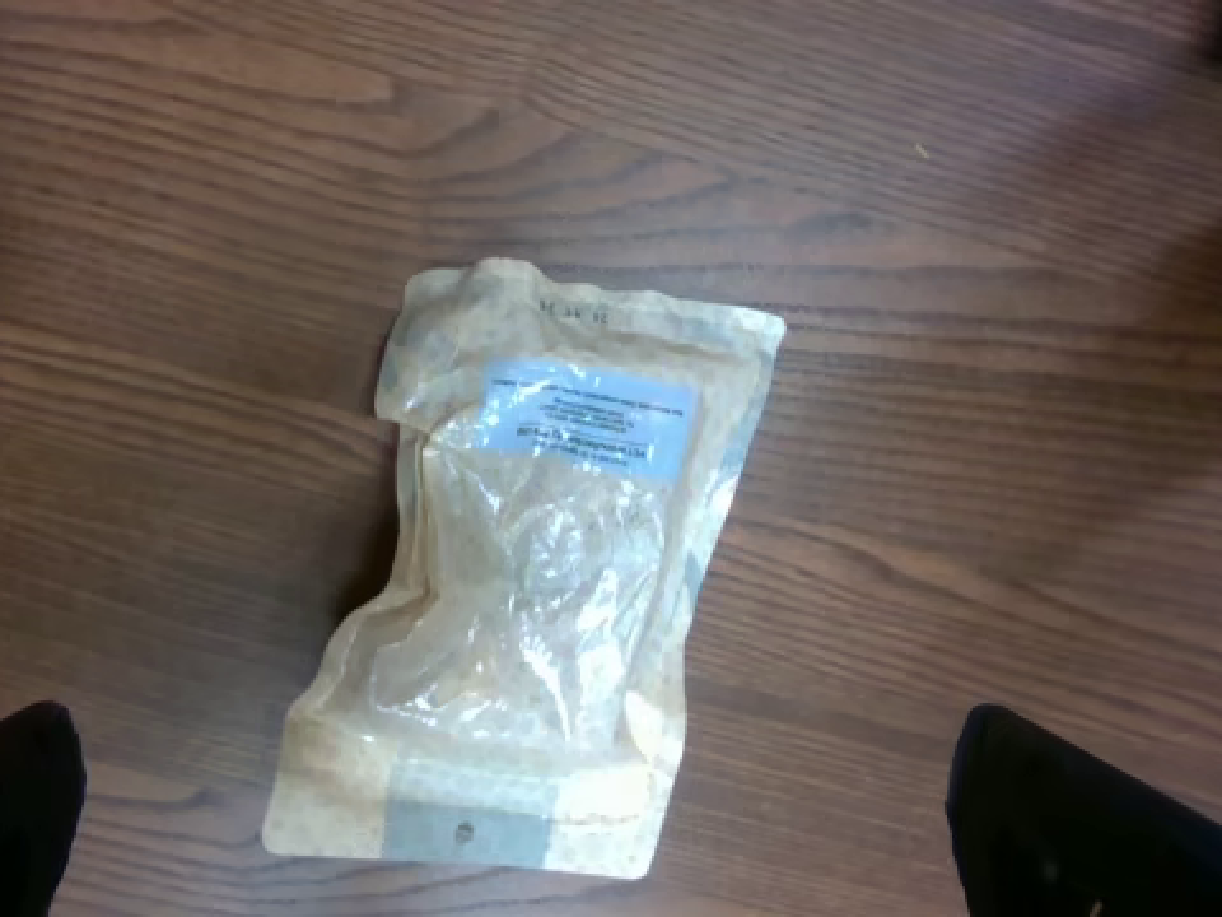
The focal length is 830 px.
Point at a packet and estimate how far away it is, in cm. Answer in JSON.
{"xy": [484, 727], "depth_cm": 29.3}
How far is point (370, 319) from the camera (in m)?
0.314
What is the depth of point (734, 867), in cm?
34.4
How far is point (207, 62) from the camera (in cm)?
30.2
